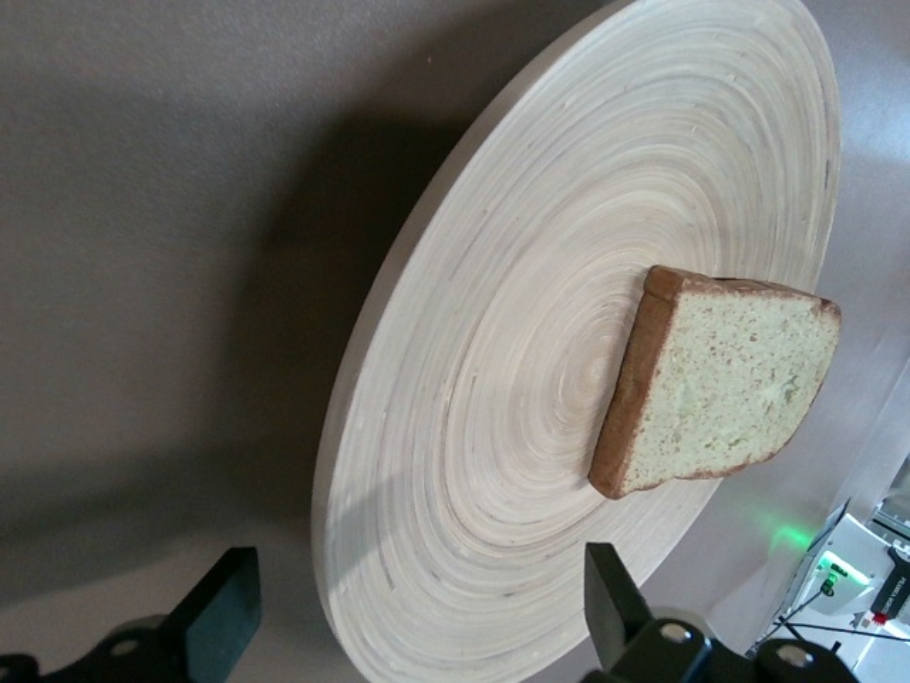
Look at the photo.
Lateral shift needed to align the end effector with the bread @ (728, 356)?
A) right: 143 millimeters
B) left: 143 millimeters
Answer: A
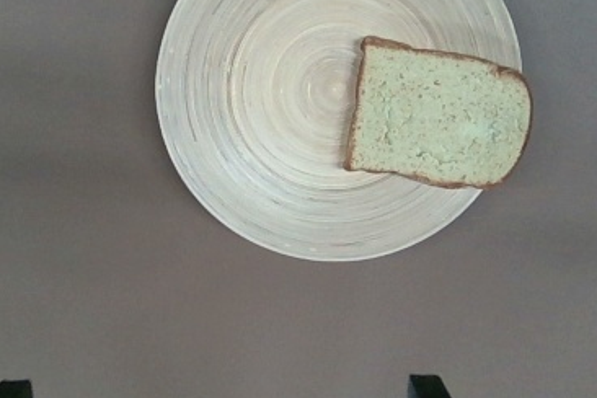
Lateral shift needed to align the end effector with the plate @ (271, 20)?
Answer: right: 16 millimeters
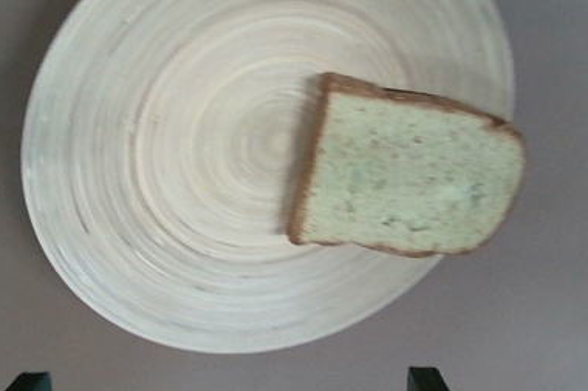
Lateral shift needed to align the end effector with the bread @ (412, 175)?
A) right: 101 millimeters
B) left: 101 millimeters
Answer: A
